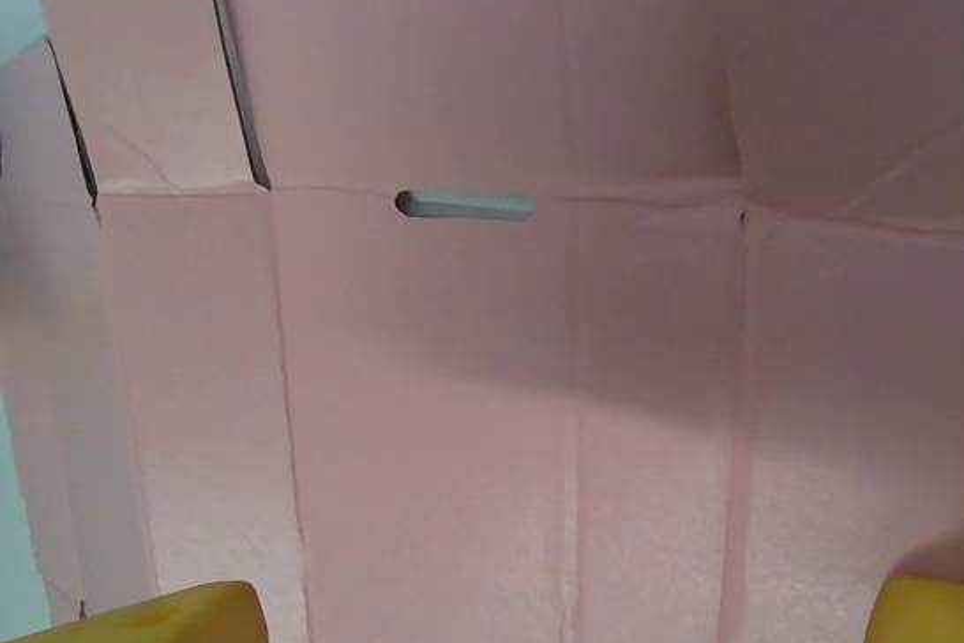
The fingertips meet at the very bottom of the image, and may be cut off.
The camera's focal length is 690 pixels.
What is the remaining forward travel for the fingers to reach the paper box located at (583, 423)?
Roughly 0.024m
